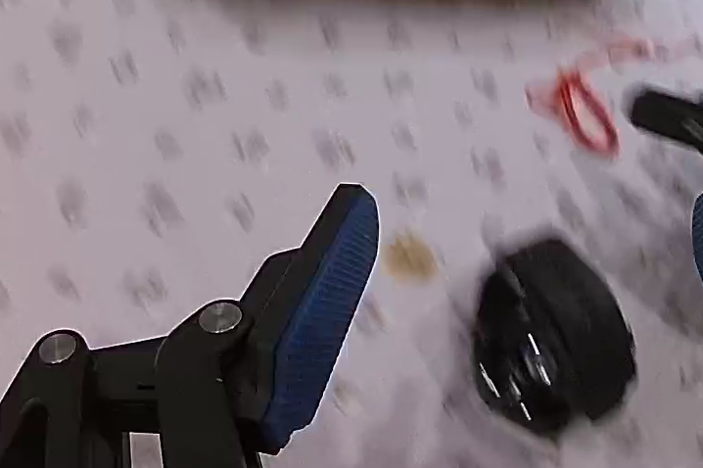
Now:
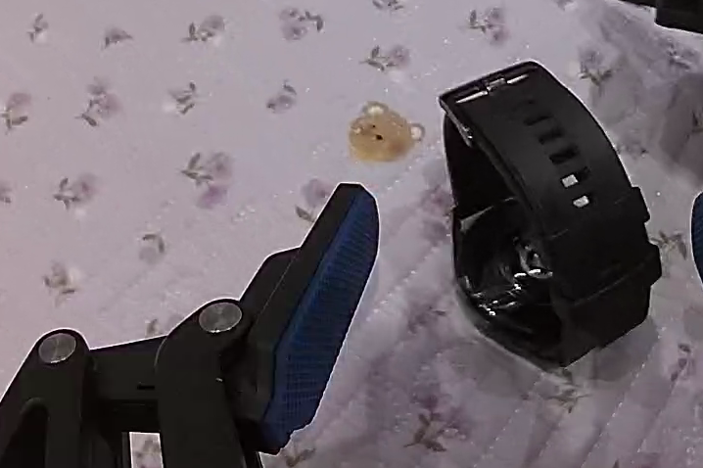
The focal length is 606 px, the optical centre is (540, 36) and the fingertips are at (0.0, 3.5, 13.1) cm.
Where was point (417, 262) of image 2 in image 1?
[441, 358]
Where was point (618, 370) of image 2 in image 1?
[607, 447]
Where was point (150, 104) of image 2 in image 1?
[208, 214]
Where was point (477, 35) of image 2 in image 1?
[478, 176]
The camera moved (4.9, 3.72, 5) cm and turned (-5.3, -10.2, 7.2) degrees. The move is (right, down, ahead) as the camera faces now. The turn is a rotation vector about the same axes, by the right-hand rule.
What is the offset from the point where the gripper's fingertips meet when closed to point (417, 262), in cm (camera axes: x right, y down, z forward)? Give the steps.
In image 1: (441, 358)
Lens distortion: large, but it has little effect on this depth
With the camera's turn undone = (441, 358) rotated by (5.3, 10.2, -7.2) degrees = (587, 290)
Disparity in x = 587 − 417 = 170 px
Pixels from centre = 587 − 540 = 47 px
Depth = (focal length × move right − pixels from centre × move ahead) / disparity = (606 × 4.9 − 47 × 5) / 170 = (2969.4 − 235) / 170 = 2734.4 / 170 = 16.1 cm
Right of the camera ≈ -3.5 cm
Down from the camera ≈ 6.4 cm
Offset = (right, down, depth) − fingertips = (-3.5, 6.4, 16.1) − (0.0, 3.5, 13.1) = (-3.5, 2.9, 3.0) cm
Between the fingers? no
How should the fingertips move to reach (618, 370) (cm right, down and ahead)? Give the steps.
In image 1: (607, 447)
Lens distortion: too large to triangulate
Depth ≈ 14.3 cm
Right of the camera ≈ 2.1 cm
Down from the camera ≈ 8.9 cm
Offset = (right, down, depth) − fingertips = (2.1, 8.9, 14.3) − (0.0, 3.5, 13.1) = (2.1, 5.4, 1.2) cm
Between the fingers? no
